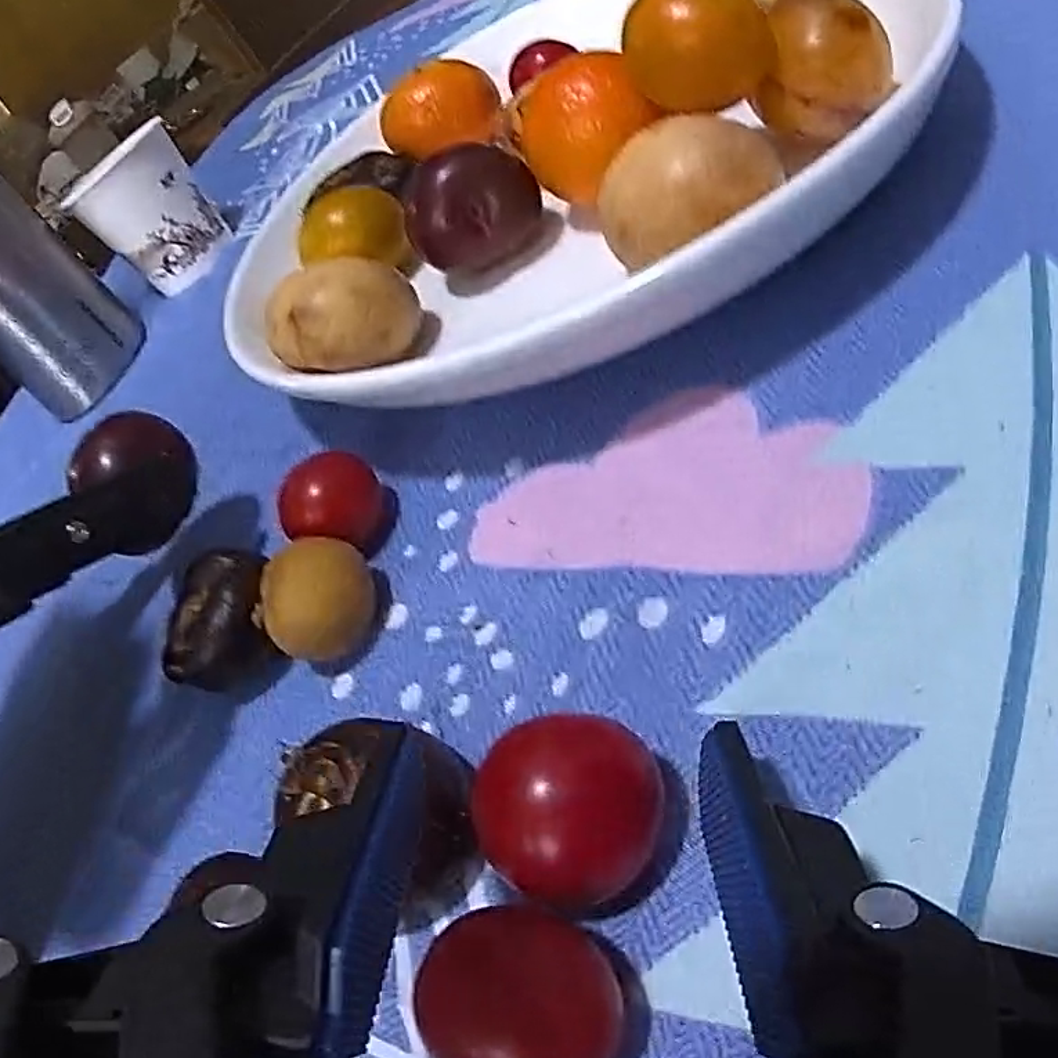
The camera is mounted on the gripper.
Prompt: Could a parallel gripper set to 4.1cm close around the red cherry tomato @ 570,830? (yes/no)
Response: yes

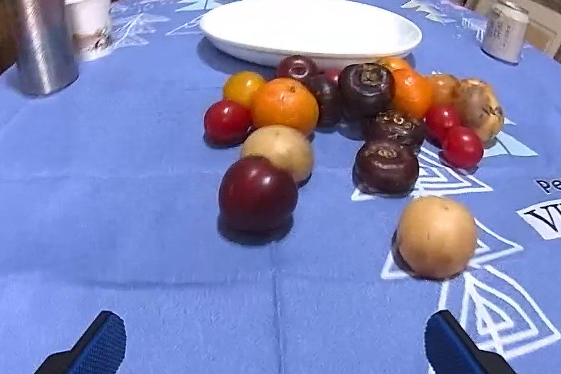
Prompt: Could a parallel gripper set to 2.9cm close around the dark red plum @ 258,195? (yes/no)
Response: no

